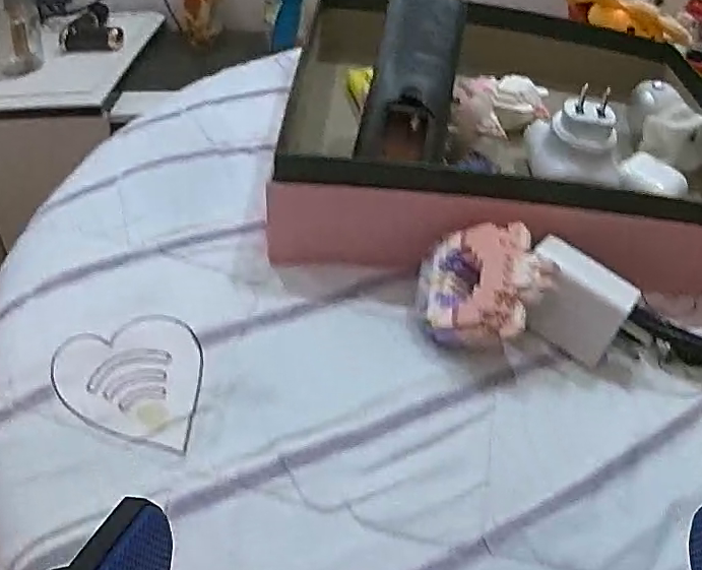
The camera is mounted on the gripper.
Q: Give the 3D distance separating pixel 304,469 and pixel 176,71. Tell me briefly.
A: Straight-line distance, pixel 304,469 to pixel 176,71: 101.7 cm.
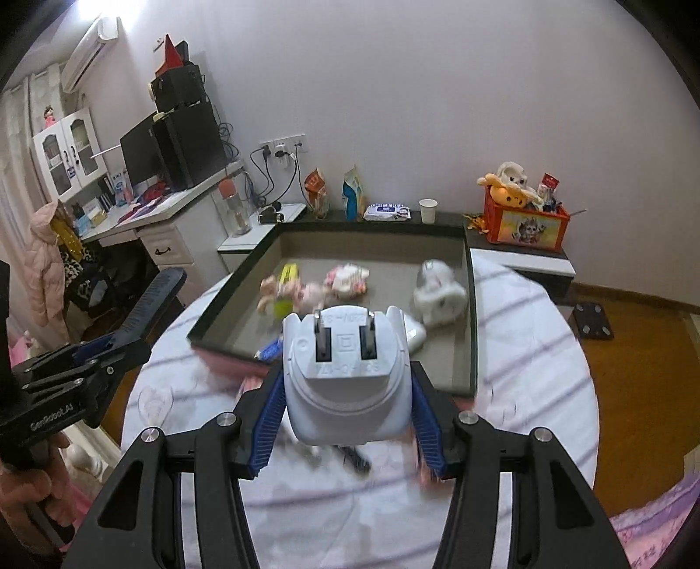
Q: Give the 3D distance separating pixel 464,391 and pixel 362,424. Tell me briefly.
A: Straight-line distance, pixel 464,391 to pixel 362,424: 11.5 cm.
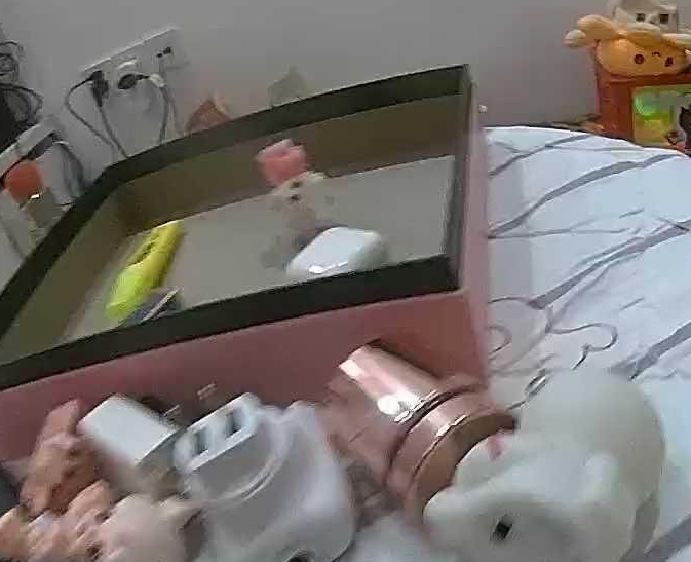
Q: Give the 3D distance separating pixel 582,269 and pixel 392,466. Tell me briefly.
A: Straight-line distance, pixel 582,269 to pixel 392,466: 13.9 cm.
